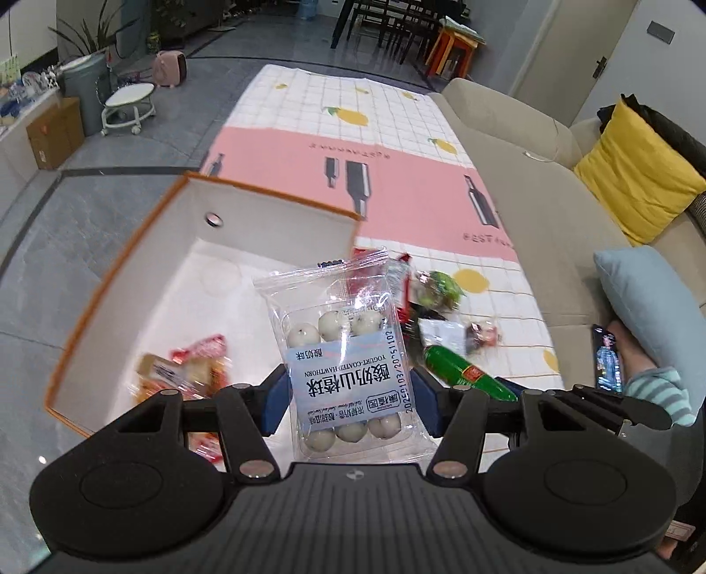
What depth does the camera see the surface at (x=203, y=202) at in centimetres? Roughly is fine. Use a full sentence.

From the look of it, the surface at (x=203, y=202) is 35 cm from the camera.

From where this photo was taken, how far away is the surface at (x=608, y=402) in centimetres? Roughly is fine. Use a full sentence.

The range from the camera to the surface at (x=608, y=402) is 17 cm.

Estimate the distance that separates the surface at (x=608, y=402) and the surface at (x=203, y=202). I need it in centimetres. Roughly is fine. Use a full sentence.

The distance from the surface at (x=608, y=402) to the surface at (x=203, y=202) is 44 cm.

Of the surface at (x=259, y=29) and the surface at (x=262, y=194), which has the smaller depth? Use a full sentence.

Depth-wise, of the surface at (x=259, y=29) and the surface at (x=262, y=194), the nearer is the surface at (x=262, y=194).

Who's farther from the camera here, the surface at (x=193, y=236) or the surface at (x=146, y=86)? Use a full sentence.

Between the surface at (x=193, y=236) and the surface at (x=146, y=86), the object deeper in the scene is the surface at (x=146, y=86).

Say the depth of the surface at (x=230, y=142). I need it in centimetres. Roughly is fine. Use a full sentence.

The surface at (x=230, y=142) lies at roughly 56 cm from the camera.

